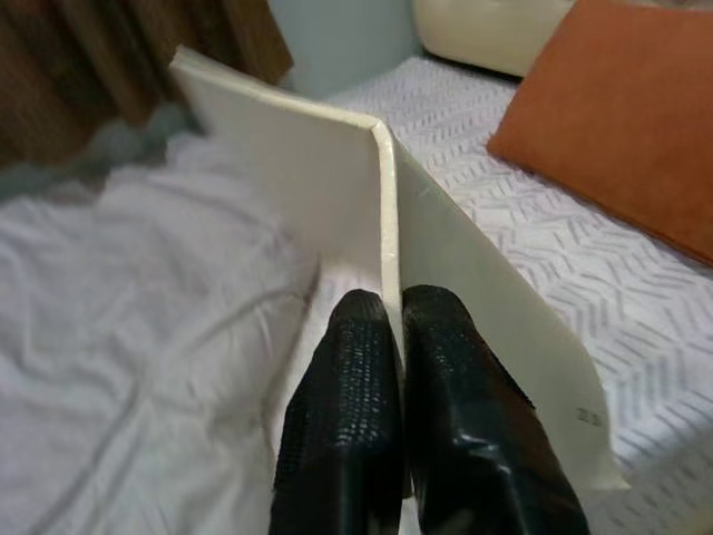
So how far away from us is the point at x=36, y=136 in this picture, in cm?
80.3 centimeters
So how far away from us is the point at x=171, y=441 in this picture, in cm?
36.9 centimeters
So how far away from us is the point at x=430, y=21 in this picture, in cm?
98.5 centimeters
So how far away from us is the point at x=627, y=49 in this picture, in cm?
50.5 centimeters
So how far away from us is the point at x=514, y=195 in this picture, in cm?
60.5 centimeters
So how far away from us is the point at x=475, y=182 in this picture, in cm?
65.4 centimeters
